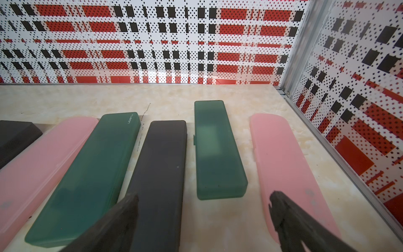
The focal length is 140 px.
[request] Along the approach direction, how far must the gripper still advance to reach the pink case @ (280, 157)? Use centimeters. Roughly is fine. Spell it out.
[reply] fourteen centimetres
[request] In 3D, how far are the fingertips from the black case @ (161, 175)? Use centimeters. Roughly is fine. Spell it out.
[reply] twelve centimetres
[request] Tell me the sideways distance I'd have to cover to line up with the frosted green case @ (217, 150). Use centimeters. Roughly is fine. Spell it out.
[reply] right two centimetres
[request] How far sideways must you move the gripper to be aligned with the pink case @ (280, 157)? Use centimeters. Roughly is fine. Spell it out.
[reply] right thirteen centimetres
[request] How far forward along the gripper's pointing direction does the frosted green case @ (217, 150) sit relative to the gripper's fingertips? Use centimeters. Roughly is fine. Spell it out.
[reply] thirteen centimetres
